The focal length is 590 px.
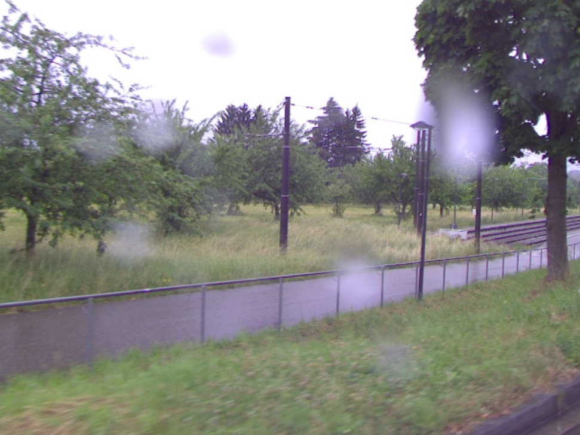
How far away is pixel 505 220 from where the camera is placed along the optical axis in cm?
6295

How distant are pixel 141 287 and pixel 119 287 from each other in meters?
0.56

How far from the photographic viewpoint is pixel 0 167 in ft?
44.5

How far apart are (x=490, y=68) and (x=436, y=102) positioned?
5.84ft

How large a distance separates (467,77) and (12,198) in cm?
1056

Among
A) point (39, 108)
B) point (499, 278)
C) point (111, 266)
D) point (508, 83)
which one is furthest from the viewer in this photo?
point (499, 278)

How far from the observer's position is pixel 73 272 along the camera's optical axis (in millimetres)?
12459

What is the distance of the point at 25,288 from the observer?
11.7 m

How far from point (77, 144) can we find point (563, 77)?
872cm

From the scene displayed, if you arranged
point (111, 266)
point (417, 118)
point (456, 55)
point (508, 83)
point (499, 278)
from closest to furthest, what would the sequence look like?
point (508, 83)
point (456, 55)
point (111, 266)
point (417, 118)
point (499, 278)

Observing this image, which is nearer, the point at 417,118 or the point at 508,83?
the point at 508,83

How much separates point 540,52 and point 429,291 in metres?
9.14

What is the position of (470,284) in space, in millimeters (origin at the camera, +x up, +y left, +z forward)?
(-1975, -5558, 18537)

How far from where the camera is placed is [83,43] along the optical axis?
1449 cm

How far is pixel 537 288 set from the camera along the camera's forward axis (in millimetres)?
9640

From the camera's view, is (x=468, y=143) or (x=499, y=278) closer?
(x=468, y=143)

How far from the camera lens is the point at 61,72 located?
15.0 metres

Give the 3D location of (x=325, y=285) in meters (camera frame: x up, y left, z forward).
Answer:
(-1.78, -0.98, 16.42)

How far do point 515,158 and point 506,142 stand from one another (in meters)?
0.54

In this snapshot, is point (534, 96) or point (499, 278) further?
point (499, 278)

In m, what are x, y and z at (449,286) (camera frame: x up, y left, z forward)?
(-1.91, -4.63, 17.47)

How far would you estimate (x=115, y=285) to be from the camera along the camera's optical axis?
12910 mm

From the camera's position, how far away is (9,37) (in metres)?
14.9
